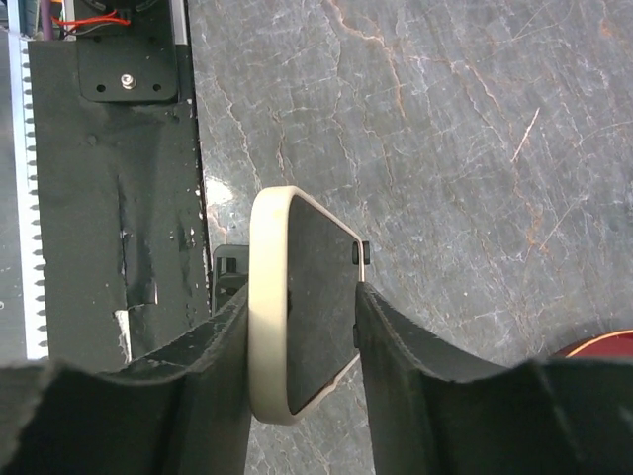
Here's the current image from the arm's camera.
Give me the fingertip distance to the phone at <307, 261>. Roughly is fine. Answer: The gap is 2 centimetres.
